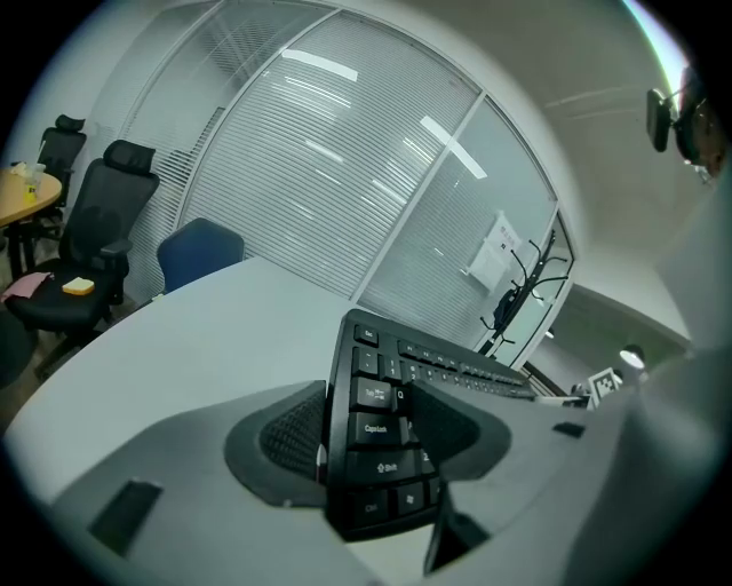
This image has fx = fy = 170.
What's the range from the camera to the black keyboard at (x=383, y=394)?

4.1 inches

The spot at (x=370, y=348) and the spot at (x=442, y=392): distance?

2.1 inches

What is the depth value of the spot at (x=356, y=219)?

31.0 inches

